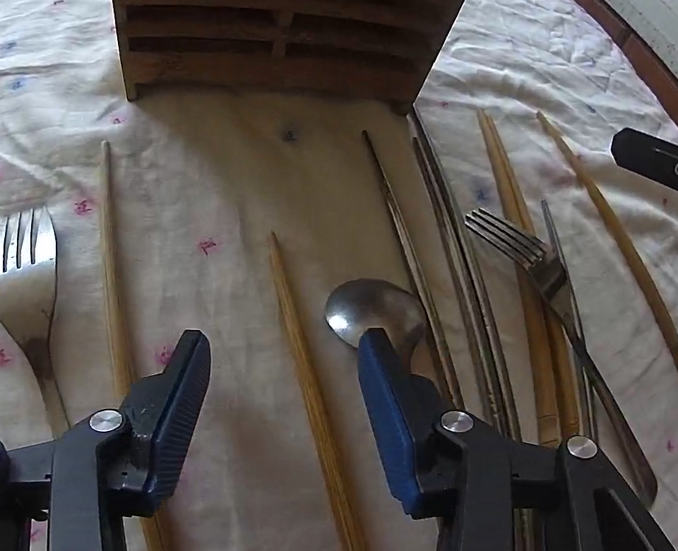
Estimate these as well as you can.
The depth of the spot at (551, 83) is 10.9 in.
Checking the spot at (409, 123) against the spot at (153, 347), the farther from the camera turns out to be the spot at (409, 123).
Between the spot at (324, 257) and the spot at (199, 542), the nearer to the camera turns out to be the spot at (199, 542).
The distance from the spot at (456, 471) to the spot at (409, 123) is 6.8 in.
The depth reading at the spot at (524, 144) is 9.0 in.
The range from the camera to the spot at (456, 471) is 3.0 in.
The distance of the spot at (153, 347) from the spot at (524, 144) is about 8.6 in.
